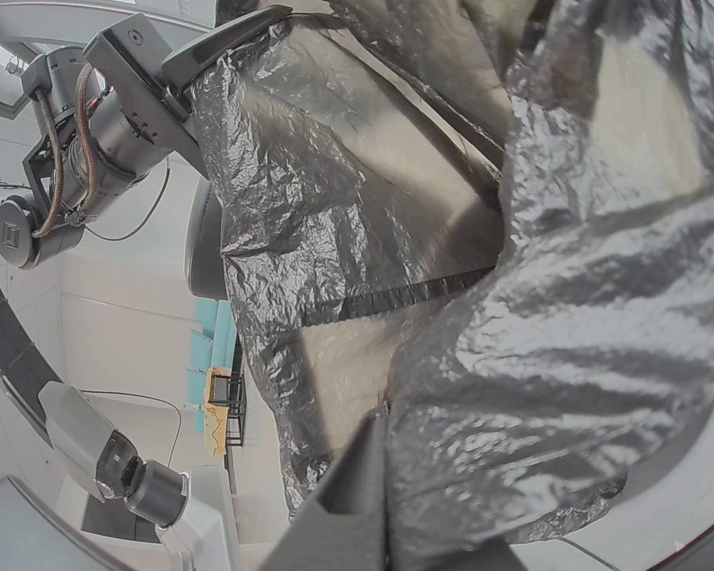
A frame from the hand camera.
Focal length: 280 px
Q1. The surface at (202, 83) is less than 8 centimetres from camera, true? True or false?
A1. False.

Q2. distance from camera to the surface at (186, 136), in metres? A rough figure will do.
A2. 0.12 metres.

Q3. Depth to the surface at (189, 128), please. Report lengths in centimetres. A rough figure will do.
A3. 12 centimetres.

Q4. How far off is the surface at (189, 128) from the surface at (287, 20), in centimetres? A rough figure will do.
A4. 7 centimetres.

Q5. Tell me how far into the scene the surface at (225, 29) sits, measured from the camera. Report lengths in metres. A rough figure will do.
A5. 0.09 metres.

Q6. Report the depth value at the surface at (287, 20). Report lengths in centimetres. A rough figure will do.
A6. 10 centimetres.

